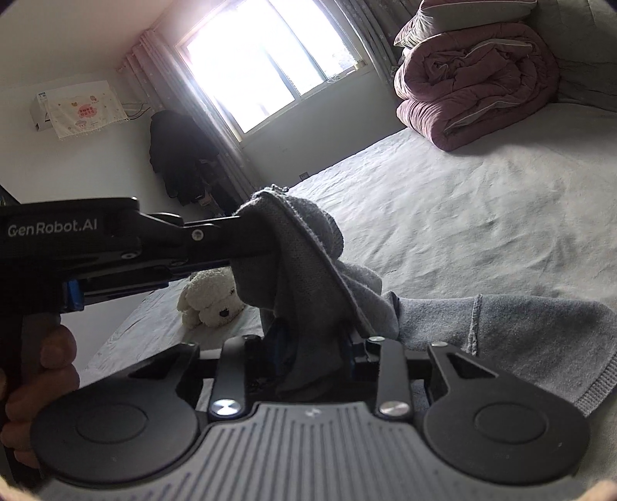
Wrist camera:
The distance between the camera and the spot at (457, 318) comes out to 0.226 m.
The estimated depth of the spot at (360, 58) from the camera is 1.932 m.
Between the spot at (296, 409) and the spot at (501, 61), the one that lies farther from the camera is the spot at (501, 61).
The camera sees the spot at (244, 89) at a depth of 2.394 m.
